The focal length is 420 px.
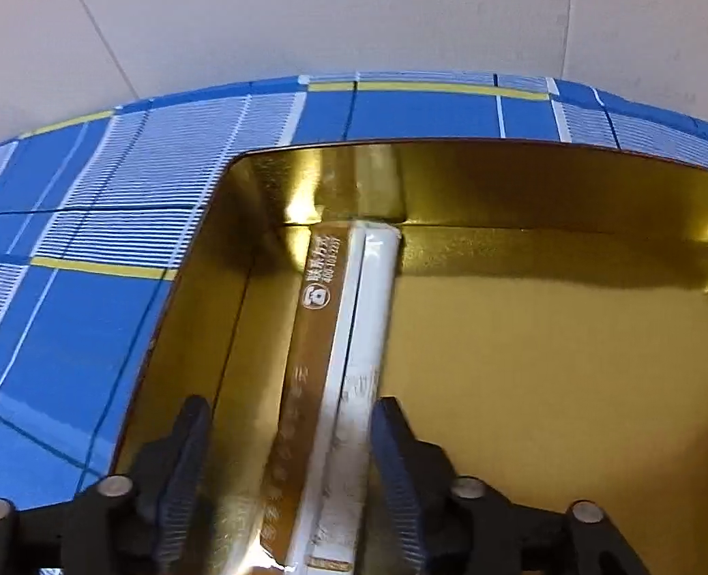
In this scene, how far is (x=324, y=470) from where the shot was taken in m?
0.135

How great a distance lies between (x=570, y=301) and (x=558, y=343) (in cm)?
2.2

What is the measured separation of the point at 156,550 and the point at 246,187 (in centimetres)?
15.4

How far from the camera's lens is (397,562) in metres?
0.127

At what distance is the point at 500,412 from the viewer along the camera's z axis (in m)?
0.151

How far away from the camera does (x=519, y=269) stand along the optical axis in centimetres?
18.2

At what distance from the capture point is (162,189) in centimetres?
24.6

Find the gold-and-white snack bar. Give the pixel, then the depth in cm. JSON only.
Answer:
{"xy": [337, 420], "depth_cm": 14.4}

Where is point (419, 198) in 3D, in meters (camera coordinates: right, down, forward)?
(0.031, -0.040, 0.186)

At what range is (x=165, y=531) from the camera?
61mm

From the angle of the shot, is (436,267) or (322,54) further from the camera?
(322,54)

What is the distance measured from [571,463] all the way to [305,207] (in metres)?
0.162

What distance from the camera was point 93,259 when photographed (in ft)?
0.730

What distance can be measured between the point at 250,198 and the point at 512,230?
126mm

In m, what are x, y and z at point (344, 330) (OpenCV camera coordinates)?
(-0.003, 0.017, 0.162)

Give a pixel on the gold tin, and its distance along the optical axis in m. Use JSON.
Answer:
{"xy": [600, 365], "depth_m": 0.154}

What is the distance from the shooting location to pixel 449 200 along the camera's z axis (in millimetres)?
185

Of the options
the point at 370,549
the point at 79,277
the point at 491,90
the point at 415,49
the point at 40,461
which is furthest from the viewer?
the point at 415,49

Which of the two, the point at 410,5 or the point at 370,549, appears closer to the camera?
the point at 370,549
